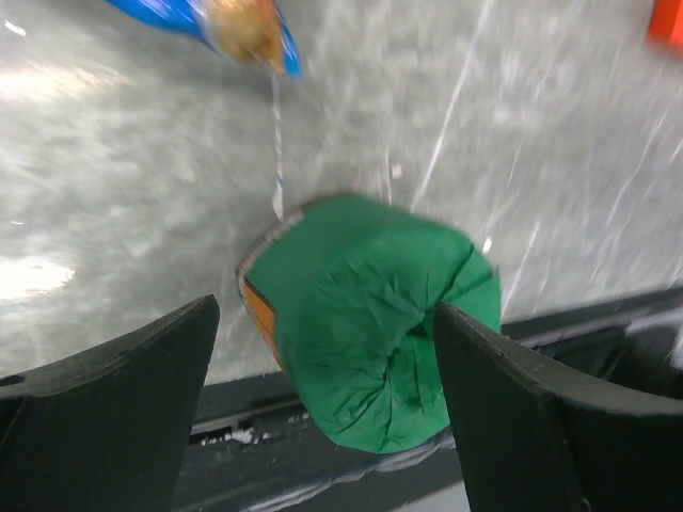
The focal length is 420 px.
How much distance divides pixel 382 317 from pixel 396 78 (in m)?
0.18

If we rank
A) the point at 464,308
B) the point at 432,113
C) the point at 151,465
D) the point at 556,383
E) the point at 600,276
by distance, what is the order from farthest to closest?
the point at 600,276, the point at 432,113, the point at 464,308, the point at 151,465, the point at 556,383

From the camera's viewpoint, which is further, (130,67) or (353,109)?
(353,109)

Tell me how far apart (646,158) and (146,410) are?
0.48 metres

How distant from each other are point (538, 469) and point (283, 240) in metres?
0.17

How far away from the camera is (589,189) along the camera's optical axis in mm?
378

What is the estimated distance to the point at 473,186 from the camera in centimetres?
32.3

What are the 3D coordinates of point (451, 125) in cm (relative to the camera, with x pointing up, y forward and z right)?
(9.7, 30.3, 8.2)

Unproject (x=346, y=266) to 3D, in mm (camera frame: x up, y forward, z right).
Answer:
(-3, 170, 3)

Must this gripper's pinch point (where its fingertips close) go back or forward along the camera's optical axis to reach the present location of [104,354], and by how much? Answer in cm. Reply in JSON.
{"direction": "back", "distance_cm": 5.8}

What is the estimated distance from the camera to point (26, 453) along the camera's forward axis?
0.197 ft

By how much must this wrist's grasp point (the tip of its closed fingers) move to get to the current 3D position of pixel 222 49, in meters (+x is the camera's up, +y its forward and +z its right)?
(0.104, 0.022, -0.043)

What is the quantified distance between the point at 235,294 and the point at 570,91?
314 millimetres

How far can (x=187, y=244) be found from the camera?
0.813 ft

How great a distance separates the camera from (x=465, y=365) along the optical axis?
4.36 inches

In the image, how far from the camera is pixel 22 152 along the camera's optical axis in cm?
20.6

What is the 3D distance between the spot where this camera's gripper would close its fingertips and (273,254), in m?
0.08

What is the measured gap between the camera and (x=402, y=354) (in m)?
0.19

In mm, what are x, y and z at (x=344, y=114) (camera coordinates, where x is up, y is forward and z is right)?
(93, 269, 3)

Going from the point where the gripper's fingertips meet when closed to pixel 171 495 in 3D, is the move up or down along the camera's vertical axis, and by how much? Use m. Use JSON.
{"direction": "down", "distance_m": 0.047}

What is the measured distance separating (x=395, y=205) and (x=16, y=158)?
22.2cm

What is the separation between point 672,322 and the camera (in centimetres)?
48.2

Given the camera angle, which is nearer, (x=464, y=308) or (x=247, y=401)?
(x=464, y=308)

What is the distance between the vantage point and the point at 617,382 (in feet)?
1.38

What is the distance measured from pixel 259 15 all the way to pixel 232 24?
0.44 inches

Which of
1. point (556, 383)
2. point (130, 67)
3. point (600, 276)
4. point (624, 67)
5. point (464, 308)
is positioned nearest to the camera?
point (556, 383)

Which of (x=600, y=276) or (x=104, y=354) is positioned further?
(x=600, y=276)
